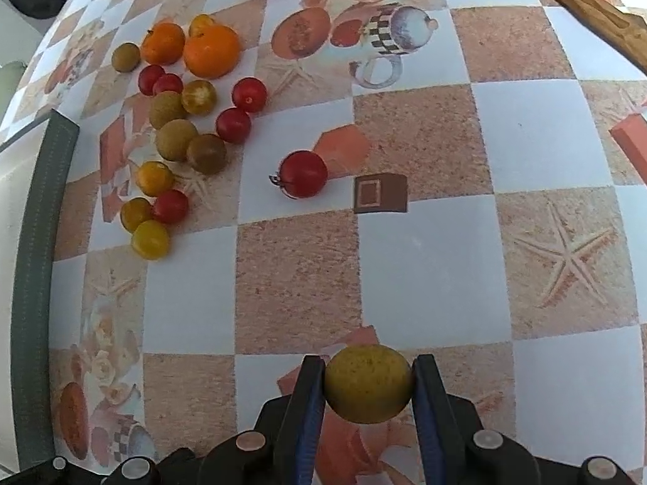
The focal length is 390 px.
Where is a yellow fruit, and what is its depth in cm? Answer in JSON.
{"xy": [367, 381], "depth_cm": 10.5}
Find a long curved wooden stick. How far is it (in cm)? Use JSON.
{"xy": [625, 31], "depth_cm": 15.6}
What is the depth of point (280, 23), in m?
0.224
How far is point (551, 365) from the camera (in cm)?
14.6
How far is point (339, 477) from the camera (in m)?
0.154
